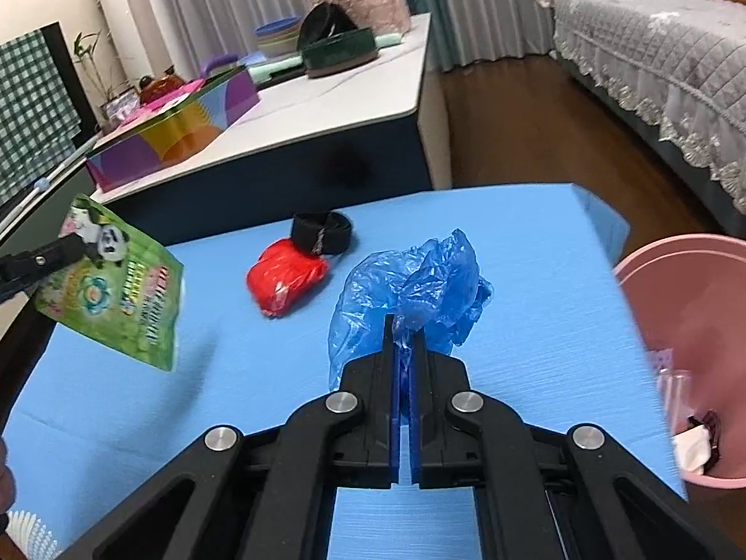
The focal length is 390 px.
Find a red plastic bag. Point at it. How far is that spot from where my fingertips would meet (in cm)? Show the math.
Where the fingertips would meet: pixel (405, 340), depth ≈ 12.9 cm
Red plastic bag: pixel (284, 272), depth ≈ 32.6 cm
Forward = object depth − fingertip depth = 32.6 − 12.9 = 19.7 cm
Right of the fingertips ≈ -10.3 cm
Down from the fingertips ≈ -0.2 cm
Distance = √(forward² + right² + down²) = √(19.7² + (-10.3)² + (-0.2)²) = 22.2 cm
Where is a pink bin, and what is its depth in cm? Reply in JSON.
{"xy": [712, 321], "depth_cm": 31.5}
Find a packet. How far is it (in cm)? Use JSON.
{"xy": [119, 296], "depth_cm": 21.6}
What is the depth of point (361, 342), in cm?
13.1
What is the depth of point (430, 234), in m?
0.355
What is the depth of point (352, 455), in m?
0.068
